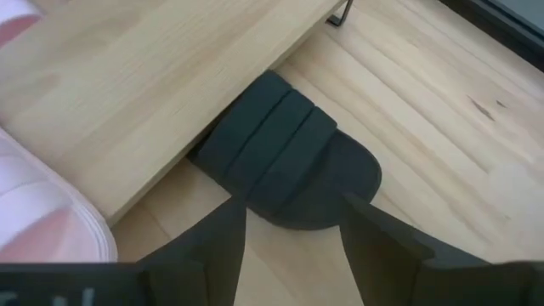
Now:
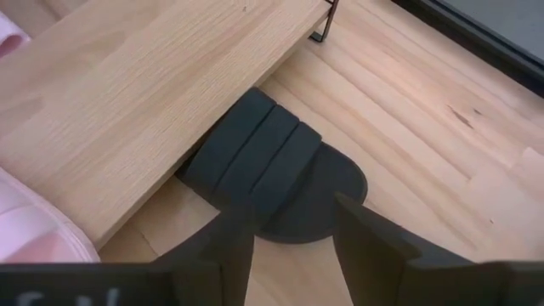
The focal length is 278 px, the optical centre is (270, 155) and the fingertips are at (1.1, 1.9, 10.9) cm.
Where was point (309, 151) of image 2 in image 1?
[323, 138]
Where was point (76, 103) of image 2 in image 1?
[90, 81]
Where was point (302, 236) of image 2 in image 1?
[312, 222]
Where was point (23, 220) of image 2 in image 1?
[39, 194]
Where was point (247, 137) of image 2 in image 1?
[261, 120]
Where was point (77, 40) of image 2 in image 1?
[91, 18]
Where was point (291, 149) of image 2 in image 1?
[304, 135]
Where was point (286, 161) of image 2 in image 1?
[300, 147]
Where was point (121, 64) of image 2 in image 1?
[135, 43]
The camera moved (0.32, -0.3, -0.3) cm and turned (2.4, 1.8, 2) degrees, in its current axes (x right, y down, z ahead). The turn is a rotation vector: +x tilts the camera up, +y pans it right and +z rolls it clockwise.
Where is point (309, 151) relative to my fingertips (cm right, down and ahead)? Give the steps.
In image 1: (323, 138)
Lens distortion: small
Corrected for the turn = (323, 138) rotated by (-2.4, -1.8, -2) degrees = (313, 148)
Parallax in x = 313 - 309 = 4 px, too small to triangulate
Depth by eye ≈ 21.7 cm
Right of the camera = (x - centre x) · depth / focal length = (309 - 270) · 21.7 / 278 = 3.0 cm
Down from the camera = (y - centre y) · depth / focal length = (151 - 155) · 21.7 / 278 = -0.3 cm
Offset = (right, down, depth) - fingertips = (3.0, -0.3, 21.7) - (1.1, 1.9, 10.9) = (1.9, -2.2, 10.8) cm
Between the fingers? no
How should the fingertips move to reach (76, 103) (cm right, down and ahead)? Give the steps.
In image 1: (90, 81)
Lens distortion: small
Corrected for the turn = (90, 81) rotated by (-2.4, -1.8, -2) degrees = (77, 98)
Parallax in y = 98 - 103 = -5 px, too small to triangulate
Depth by eye ≈ 22.8 cm
Right of the camera ≈ -16.2 cm
Down from the camera ≈ -4.3 cm
Offset = (right, down, depth) - fingertips = (-16.2, -4.3, 22.8) - (1.1, 1.9, 10.9) = (-17.3, -6.2, 11.9) cm
Between the fingers? no
